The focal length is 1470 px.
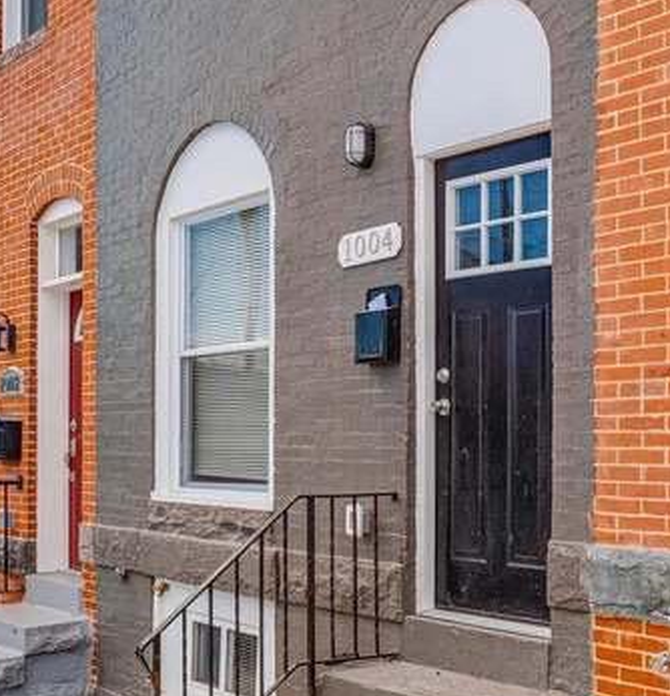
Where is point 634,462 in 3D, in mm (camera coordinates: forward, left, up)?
(5317, -1087, -414)

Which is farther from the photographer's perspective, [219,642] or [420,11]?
[219,642]

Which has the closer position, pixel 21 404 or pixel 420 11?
pixel 420 11

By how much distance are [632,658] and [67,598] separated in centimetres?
537

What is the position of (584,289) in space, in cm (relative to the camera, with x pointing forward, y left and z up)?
(558, -95, 22)

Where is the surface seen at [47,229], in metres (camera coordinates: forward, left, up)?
(10.49, 2.04, 0.84)

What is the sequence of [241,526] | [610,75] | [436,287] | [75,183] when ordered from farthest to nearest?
[75,183] > [241,526] > [436,287] > [610,75]

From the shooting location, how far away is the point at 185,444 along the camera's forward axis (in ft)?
28.7

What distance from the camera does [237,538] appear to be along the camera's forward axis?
7934 mm

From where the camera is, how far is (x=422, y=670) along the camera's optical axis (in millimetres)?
6239

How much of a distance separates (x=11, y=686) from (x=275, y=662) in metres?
2.30

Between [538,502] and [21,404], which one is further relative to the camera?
[21,404]

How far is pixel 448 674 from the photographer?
20.1 feet

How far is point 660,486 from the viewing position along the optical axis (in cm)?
522

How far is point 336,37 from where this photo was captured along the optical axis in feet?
23.6

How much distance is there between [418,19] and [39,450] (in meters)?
5.04

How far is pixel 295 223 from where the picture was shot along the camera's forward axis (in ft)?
24.5

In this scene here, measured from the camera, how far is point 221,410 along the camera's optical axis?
8.46 meters

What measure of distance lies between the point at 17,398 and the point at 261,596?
12.6 feet

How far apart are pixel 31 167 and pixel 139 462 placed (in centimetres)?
272

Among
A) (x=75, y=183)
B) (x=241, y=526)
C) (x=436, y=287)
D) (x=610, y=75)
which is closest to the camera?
(x=610, y=75)

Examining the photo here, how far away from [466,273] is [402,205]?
481mm

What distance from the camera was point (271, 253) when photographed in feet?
25.7
